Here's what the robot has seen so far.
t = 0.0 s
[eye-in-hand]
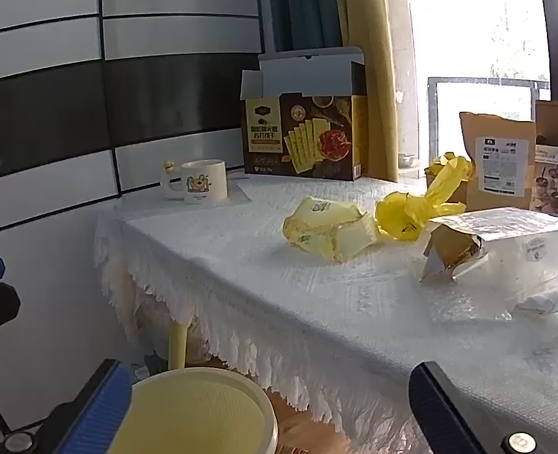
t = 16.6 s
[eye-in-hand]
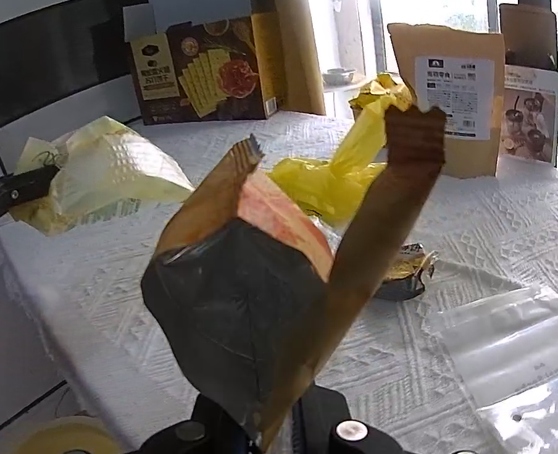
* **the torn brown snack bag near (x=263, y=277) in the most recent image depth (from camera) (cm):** 7
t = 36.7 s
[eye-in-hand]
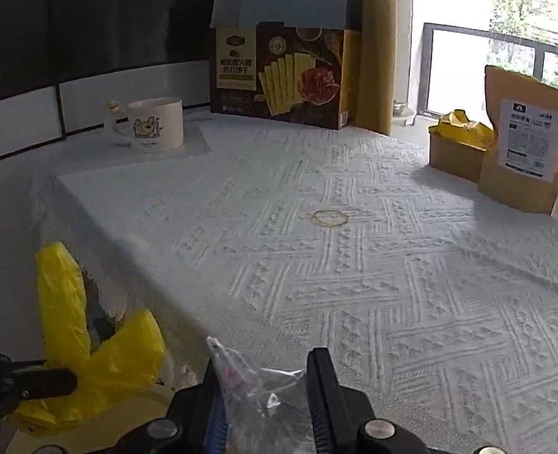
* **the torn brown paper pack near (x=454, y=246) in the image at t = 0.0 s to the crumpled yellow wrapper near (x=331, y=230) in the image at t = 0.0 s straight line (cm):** 16
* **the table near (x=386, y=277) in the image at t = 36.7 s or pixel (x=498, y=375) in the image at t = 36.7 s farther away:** table near (x=386, y=277) in the image at t = 36.7 s
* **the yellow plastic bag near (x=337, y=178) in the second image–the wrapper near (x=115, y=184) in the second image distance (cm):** 20
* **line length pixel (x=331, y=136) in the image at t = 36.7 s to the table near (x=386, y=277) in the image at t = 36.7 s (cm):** 47
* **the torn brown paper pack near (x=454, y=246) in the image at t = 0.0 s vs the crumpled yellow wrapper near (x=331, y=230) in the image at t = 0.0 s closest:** torn brown paper pack
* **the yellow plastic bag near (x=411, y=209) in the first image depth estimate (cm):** 49
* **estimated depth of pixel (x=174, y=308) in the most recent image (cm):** 27
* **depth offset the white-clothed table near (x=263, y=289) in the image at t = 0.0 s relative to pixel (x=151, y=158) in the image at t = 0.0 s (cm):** -59
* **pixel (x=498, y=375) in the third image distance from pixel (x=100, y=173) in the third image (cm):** 55
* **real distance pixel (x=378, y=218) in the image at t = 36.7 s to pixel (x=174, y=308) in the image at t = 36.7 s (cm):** 24
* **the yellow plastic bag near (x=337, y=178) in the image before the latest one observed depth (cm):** 33
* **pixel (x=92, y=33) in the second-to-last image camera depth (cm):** 78
